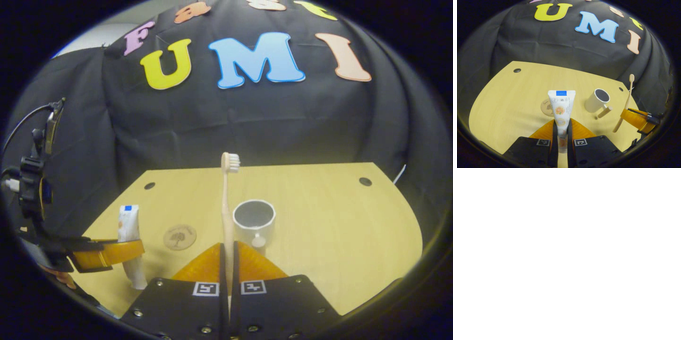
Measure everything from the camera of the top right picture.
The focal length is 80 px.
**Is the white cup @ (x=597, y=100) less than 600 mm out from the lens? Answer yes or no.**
yes

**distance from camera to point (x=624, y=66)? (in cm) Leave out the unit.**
75.2

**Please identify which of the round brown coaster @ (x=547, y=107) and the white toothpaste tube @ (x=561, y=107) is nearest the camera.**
white toothpaste tube

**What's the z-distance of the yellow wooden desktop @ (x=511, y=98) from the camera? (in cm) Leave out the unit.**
28.3

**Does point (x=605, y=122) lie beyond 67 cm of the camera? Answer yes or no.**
no

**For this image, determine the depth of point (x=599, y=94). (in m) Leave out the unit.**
0.352

